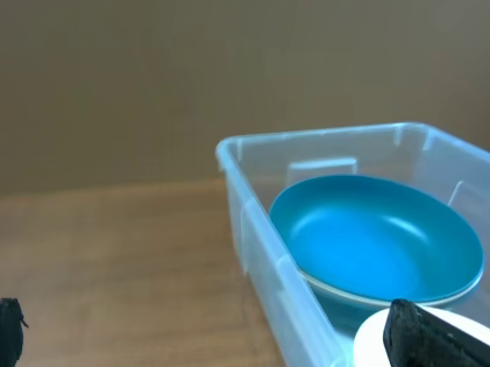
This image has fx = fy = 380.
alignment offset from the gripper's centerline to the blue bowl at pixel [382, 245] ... 20 cm right, 18 cm down.
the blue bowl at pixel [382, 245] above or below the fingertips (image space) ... Above.
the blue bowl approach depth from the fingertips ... 29 cm.
